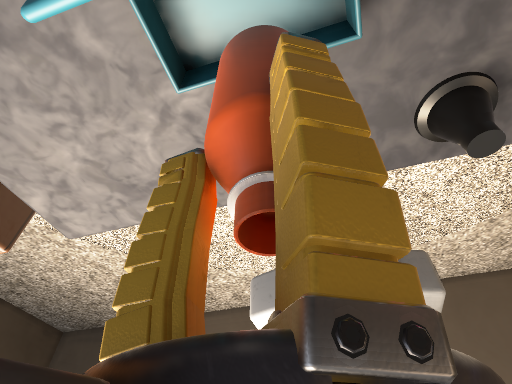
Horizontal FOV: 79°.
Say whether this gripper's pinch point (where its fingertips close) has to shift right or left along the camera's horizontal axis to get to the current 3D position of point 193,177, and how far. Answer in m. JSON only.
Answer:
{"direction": "left", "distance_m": 0.031}

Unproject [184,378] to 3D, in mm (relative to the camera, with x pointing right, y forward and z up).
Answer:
(-9, 38, -23)

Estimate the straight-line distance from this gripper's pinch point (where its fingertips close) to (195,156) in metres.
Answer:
0.03

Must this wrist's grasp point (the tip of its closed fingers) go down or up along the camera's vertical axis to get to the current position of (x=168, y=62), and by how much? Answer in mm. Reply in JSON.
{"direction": "up", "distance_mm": 102}

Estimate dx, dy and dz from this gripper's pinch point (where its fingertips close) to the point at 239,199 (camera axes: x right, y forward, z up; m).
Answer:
(-0.011, -0.033, -0.022)

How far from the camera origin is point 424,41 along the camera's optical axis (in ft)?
1.05

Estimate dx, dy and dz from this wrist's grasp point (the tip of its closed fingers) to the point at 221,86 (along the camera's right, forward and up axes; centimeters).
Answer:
(-2.1, 0.1, 2.8)

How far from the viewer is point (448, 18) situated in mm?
307

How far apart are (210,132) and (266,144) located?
2.7cm

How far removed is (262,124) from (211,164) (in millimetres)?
30

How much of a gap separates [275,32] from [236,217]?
0.11 m

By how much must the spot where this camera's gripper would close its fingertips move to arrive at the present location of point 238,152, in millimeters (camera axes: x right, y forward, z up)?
(-12, -25, -5)

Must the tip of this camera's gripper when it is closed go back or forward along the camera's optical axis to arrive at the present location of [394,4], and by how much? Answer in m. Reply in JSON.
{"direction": "forward", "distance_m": 0.159}

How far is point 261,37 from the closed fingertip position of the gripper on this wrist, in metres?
0.06

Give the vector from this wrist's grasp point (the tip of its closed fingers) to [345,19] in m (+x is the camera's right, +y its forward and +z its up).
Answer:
(0.080, 0.160, 0.147)

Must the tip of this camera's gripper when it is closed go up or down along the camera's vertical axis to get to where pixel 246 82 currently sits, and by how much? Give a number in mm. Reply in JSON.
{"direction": "up", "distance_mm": 25}

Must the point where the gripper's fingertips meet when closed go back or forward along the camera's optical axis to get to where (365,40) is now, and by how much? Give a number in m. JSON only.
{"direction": "forward", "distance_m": 0.181}

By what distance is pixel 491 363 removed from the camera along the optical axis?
1.77m

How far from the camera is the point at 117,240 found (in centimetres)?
187.0

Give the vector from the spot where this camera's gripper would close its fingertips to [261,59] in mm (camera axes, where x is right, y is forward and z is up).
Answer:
(-3, 0, 40)
